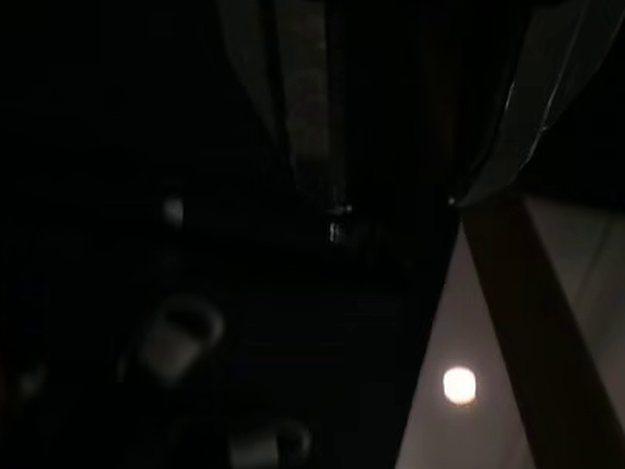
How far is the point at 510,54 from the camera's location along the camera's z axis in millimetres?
74

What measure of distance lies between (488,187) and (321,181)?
0.025m

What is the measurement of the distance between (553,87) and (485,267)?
0.362 meters

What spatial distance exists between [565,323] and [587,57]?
0.315m

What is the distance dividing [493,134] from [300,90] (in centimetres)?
2.6

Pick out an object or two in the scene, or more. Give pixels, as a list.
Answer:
- table leg [571,429]

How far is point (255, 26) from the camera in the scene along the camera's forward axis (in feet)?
0.254

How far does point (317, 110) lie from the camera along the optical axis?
85mm

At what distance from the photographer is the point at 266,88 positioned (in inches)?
3.34

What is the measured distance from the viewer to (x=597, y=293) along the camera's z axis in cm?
91.2

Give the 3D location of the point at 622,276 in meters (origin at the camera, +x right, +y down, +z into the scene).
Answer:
(0.459, 0.063, 0.889)

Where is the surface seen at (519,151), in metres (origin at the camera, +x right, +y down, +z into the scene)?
(0.029, -0.011, 0.085)

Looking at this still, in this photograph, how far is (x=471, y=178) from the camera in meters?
0.089

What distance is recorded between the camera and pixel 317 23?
0.251ft

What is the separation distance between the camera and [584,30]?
7.1cm
